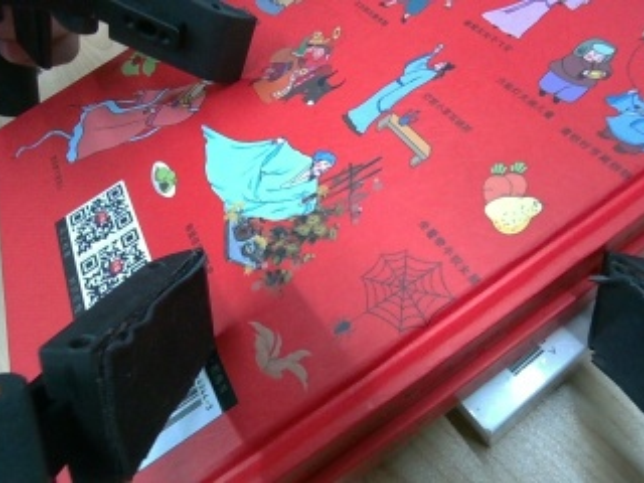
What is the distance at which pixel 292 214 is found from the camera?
99 millimetres

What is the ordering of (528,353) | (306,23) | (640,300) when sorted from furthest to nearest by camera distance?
(306,23), (528,353), (640,300)

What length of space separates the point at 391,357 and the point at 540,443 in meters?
0.055

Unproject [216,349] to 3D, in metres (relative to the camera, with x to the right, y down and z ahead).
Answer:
(-0.021, 0.021, 0.089)

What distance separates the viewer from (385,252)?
8.6cm

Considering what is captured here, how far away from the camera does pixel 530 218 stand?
80 mm

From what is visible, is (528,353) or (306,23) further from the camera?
(306,23)

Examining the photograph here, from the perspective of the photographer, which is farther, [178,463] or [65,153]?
[65,153]

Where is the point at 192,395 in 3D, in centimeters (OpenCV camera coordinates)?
(-2.4, 2.9, 8.6)

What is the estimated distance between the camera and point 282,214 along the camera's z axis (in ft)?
0.327

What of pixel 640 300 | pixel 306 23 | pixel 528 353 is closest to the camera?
pixel 640 300

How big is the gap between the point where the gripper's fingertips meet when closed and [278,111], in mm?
53

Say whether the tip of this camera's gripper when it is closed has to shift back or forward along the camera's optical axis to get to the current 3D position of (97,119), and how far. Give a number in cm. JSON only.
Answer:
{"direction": "forward", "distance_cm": 4.7}

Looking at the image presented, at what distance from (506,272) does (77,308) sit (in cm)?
9.6

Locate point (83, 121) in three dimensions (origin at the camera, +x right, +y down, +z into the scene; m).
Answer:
(-0.082, -0.042, 0.160)

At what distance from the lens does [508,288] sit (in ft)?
0.247

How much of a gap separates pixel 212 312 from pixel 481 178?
0.063m

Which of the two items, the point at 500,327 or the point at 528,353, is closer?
the point at 500,327

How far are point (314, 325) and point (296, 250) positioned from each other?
18 mm

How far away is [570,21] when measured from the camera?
0.103 metres

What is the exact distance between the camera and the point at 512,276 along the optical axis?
0.247 ft

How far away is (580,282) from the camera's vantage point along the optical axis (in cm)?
7.9

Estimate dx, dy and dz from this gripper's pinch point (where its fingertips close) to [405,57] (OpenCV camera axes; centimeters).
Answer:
(0.3, -5.6, 0.6)

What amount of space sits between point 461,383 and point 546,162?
0.047m

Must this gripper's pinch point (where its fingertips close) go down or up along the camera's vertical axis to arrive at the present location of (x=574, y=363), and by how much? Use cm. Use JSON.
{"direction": "down", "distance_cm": 2.2}

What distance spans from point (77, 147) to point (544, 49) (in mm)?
144

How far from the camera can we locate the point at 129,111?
0.508 ft
